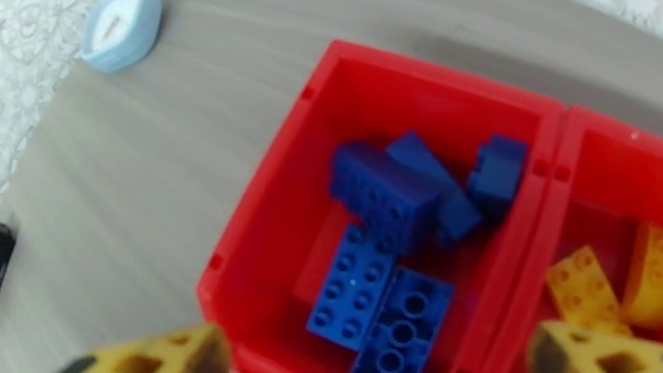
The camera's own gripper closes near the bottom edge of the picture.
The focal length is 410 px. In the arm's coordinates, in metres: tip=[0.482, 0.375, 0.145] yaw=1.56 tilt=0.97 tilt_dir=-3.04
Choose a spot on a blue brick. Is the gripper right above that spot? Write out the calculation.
Blue brick: pixel (391, 361)
Going straight down, the gripper lands at: (426, 346)
Error right in the image ≈ -0.018 m
Error up in the image ≈ -0.008 m
Image right, in the arm's axes = (cos(yaw), sin(yaw)) = (cos(1.56), sin(1.56)) = (0.011, 1.000)
Image up, in the arm's axes = (-sin(yaw), cos(yaw)) = (-1.000, 0.011)
Move = error right · image right + error up · image up = -0.018 · (0.011, 1.000) + (-0.008) · (-1.000, 0.011) = (0.008, -0.018) m
New position = tip + move = (0.482, 0.375) + (0.008, -0.018) = (0.490, 0.357) m
Distance to move = √(0.008² + (-0.018)²) = 0.01970 m
Lined up (within 0.02 m)? 0.01970 < 0.02, so yes
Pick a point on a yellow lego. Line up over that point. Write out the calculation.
Yellow lego: pixel (654, 282)
Going straight down, the gripper lands at: (426, 346)
Error right in the image ≈ 0.127 m
Error up in the image ≈ 0.015 m
Image right, in the arm's axes = (cos(yaw), sin(yaw)) = (cos(1.56), sin(1.56)) = (0.011, 1.000)
Image up, in the arm's axes = (-sin(yaw), cos(yaw)) = (-1.000, 0.011)
Move = error right · image right + error up · image up = 0.127 · (0.011, 1.000) + 0.015 · (-1.000, 0.011) = (-0.014, 0.127) m
New position = tip + move = (0.482, 0.375) + (-0.014, 0.127) = (0.468, 0.502) m
Distance to move = √((-0.014)² + 0.127²) = 0.128 m
Lined up to begin with (within 0.02 m)? 0.128 ≥ 0.02, so no
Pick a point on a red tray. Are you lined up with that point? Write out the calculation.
Red tray: pixel (264, 273)
Going straight down, the gripper lands at: (426, 346)
Error right in the image ≈ -0.078 m
Error up in the image ≈ 0.035 m
Image right, in the arm's axes = (cos(yaw), sin(yaw)) = (cos(1.56), sin(1.56)) = (0.011, 1.000)
Image up, in the arm's axes = (-sin(yaw), cos(yaw)) = (-1.000, 0.011)
Move = error right · image right + error up · image up = -0.078 · (0.011, 1.000) + 0.035 · (-1.000, 0.011) = (-0.036, -0.078) m
New position = tip + move = (0.482, 0.375) + (-0.036, -0.078) = (0.446, 0.297) m
Distance to move = √((-0.036)² + (-0.078)²) = 0.086 m
Lined up (within 0.02 m)? 0.086 ≥ 0.02, so no
